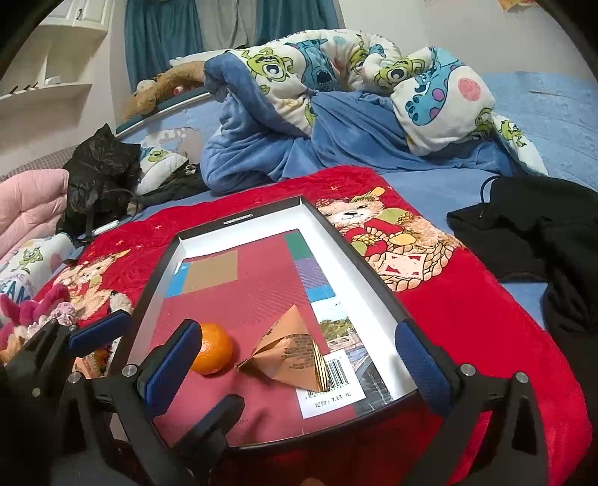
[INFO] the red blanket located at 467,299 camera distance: 150 mm.
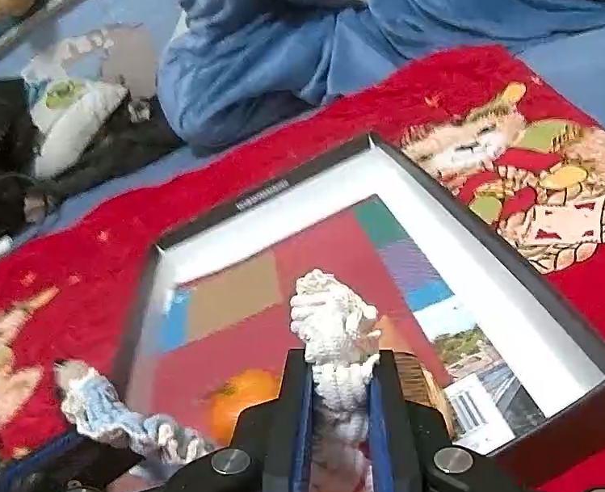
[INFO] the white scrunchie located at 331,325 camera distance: 114 mm.
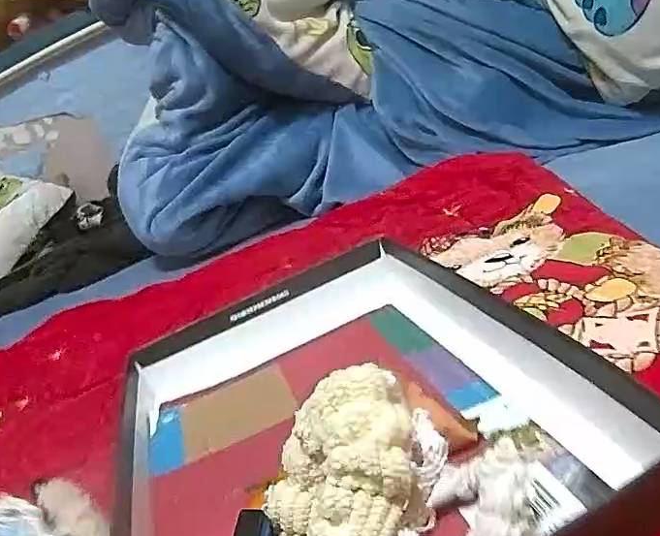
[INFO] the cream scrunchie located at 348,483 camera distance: 102 mm.
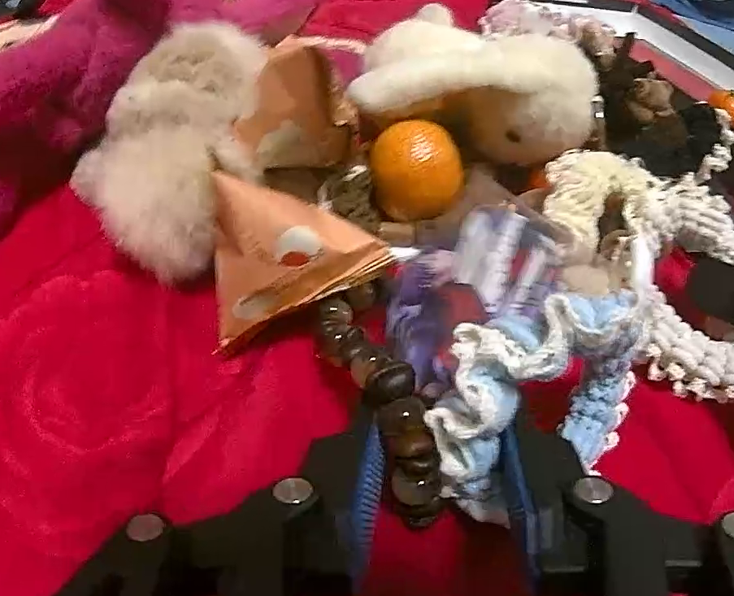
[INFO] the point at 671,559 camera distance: 59 mm.
